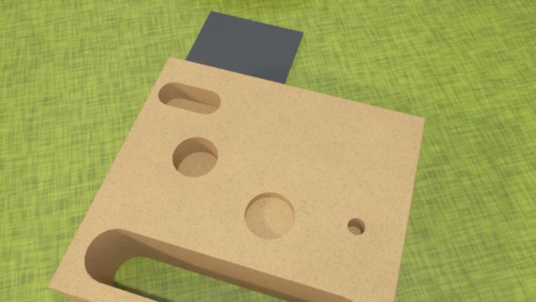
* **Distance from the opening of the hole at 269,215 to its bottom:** 0.8 cm
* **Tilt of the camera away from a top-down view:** 29 degrees
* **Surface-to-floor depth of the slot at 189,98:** 2.0 cm
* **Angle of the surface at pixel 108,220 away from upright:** 90 degrees
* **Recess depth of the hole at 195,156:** 2.1 cm
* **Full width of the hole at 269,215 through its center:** 3.1 cm
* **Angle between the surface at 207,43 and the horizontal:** 0 degrees
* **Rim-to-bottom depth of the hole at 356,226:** 1.5 cm
